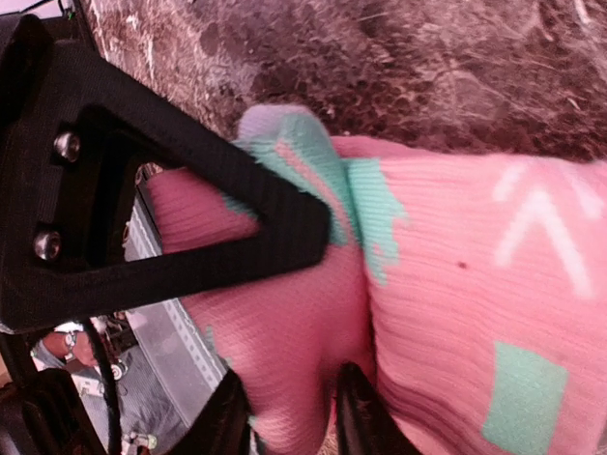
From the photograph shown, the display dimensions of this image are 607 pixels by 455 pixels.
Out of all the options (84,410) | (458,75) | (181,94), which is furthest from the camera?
(181,94)

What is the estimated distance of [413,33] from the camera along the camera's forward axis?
6.8 cm

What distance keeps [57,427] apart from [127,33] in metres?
0.26

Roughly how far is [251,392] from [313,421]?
22 mm

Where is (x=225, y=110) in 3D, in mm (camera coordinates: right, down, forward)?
(-33, -50, 134)

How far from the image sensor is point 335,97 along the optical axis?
92 mm

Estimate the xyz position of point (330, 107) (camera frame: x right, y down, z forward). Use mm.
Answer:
(8, -36, 94)

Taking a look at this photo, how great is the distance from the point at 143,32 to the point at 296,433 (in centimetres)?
23.6

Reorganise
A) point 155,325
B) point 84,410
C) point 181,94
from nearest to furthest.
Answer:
point 84,410 → point 181,94 → point 155,325

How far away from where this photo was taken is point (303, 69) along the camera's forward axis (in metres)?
0.10

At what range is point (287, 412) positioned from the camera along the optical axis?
3.14 inches

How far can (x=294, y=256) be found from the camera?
7.5cm

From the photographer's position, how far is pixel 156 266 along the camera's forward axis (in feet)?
0.21

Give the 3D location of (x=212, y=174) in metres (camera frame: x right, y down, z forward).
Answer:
(-0.020, -0.012, 0.071)

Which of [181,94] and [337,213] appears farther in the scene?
[181,94]

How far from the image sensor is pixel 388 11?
0.07 m

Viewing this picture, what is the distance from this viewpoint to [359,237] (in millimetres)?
84

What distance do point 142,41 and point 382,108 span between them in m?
0.19

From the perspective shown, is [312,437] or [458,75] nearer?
[458,75]

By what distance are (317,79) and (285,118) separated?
27mm

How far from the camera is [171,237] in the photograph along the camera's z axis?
0.07 metres

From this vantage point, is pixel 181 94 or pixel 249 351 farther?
pixel 181 94

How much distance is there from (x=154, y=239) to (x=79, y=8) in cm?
34.8
